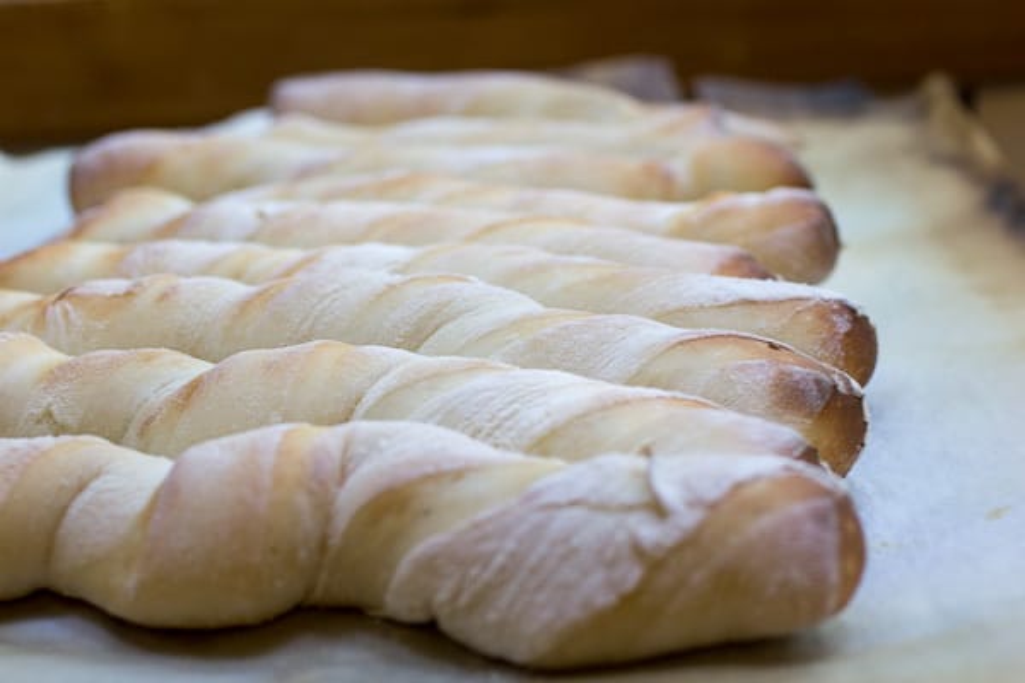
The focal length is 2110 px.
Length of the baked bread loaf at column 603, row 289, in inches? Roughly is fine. close to 9 in
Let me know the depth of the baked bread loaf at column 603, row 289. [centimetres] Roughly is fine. Roughly 60 cm from the viewpoint.
